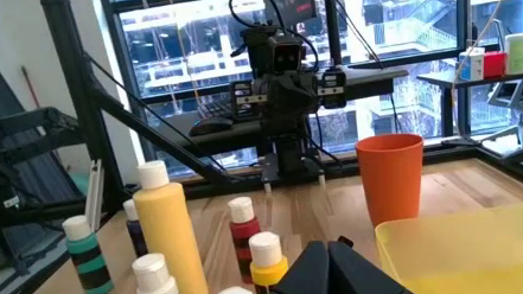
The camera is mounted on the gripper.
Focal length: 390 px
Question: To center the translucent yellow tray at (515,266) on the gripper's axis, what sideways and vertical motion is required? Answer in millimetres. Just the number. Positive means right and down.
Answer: 222, 163

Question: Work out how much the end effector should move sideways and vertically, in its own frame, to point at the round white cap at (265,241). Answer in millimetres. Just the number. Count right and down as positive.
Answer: -37, 102

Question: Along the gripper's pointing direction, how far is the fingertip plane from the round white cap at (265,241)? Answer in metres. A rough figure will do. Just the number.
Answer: 0.20

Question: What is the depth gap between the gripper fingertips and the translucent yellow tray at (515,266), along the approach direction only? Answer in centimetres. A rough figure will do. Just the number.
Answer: 26

